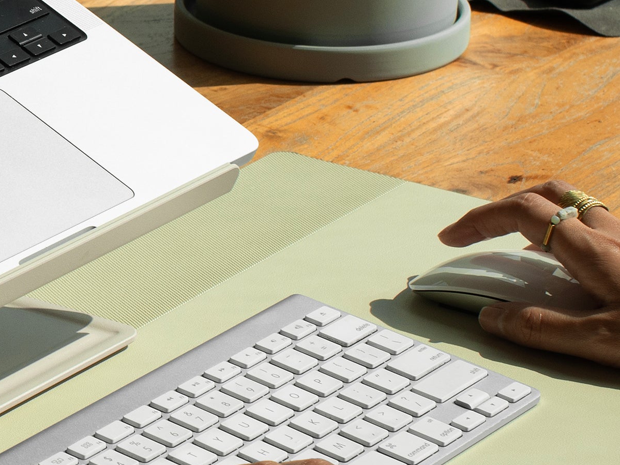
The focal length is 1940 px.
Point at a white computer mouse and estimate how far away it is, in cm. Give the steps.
Location: (501, 282)
Opposite edges: (410, 280), (600, 303)
Apparent size = sqrt((600 - 410)^2 + (303 - 280)^2) = 191 px
True size ≈ 10.0 cm
Depth = focal length * true size / apparent size = 1940 * 10.0 / 191 = 101.6 cm
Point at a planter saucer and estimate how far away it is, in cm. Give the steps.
Location: (317, 58)
Opposite edges: (174, 35), (459, 55)
Apparent size = sqrt((459 - 174)^2 + (55 - 35)^2) = 286 px
True size ≈ 19.2 cm
Depth = focal length * true size / apparent size = 1940 * 19.2 / 286 = 130.2 cm
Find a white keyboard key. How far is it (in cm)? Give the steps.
Location: (450, 381)
Opposite edges: (418, 392), (483, 369)
Apparent size = sqrt((483 - 418)^2 + (392 - 369)^2) = 69 px
True size ≈ 3.4 cm
Depth = focal length * true size / apparent size = 1940 * 3.4 / 69 = 95.6 cm
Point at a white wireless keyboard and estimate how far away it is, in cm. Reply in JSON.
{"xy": [205, 430], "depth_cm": 90.6}
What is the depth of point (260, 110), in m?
1.267
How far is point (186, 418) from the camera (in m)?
0.912
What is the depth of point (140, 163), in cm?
92.8
